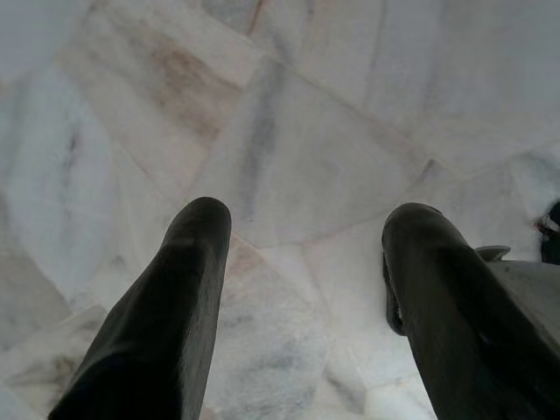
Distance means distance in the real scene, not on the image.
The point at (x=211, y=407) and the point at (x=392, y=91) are 69.7 centimetres apart.
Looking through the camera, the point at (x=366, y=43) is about 60.4 centimetres away.
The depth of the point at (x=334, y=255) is 65.2 centimetres.
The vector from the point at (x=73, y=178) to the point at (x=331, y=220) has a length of 51.2 centimetres.
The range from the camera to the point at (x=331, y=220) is 64.6 centimetres.
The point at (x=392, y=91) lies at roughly 60.9 centimetres from the camera.
